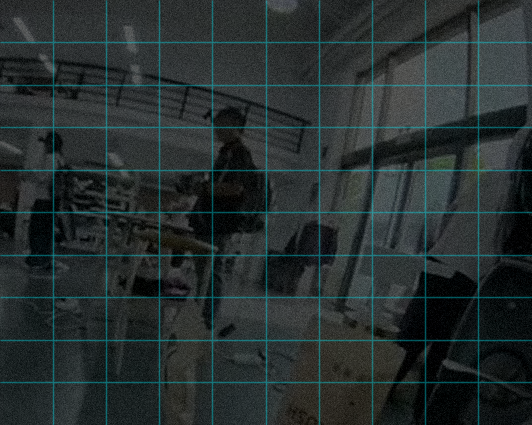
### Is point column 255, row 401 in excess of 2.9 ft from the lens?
Yes

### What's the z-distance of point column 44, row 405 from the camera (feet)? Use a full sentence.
The estimated depth of point column 44, row 405 from the camera is 2.5 ft.

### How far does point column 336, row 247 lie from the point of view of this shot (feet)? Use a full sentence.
The depth of point column 336, row 247 is 16.1 ft.

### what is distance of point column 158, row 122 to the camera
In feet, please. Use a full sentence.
Point column 158, row 122 lies at roughly 17.8 ft from the camera.

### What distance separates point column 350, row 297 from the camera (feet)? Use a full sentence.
Along the camera's viewing axis, point column 350, row 297 is 14.3 ft out.

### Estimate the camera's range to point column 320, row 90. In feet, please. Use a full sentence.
The range from the camera to point column 320, row 90 is 21.4 ft.

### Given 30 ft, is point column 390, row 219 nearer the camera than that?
Yes

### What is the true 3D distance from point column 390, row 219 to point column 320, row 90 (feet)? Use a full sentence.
distance from point column 390, row 219 to point column 320, row 90 is roughly 11.8 ft

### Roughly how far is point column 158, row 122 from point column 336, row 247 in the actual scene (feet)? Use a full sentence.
The distance of point column 158, row 122 from point column 336, row 247 is about 12.5 ft.

